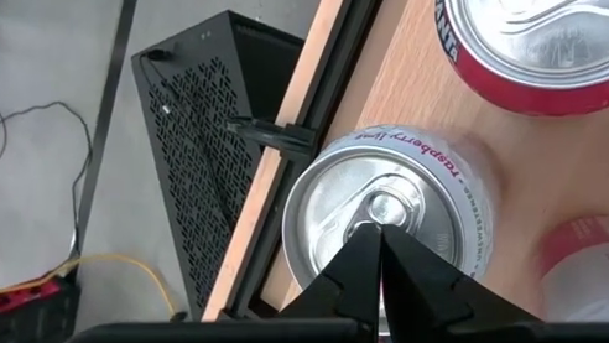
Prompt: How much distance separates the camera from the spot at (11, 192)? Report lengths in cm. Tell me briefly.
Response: Relative to the camera, the spot at (11, 192) sits at a depth of 213.5 centimeters.

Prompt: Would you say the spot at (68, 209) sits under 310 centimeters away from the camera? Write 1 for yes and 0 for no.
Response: 1

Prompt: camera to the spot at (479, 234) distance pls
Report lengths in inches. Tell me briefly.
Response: The estimated depth of the spot at (479, 234) from the camera is 4.2 inches.

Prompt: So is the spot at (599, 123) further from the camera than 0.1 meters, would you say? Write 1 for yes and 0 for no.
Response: 1

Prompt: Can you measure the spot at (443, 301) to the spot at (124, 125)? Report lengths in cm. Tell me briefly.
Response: The spot at (443, 301) and the spot at (124, 125) sit about 173.5 centimeters from each other.

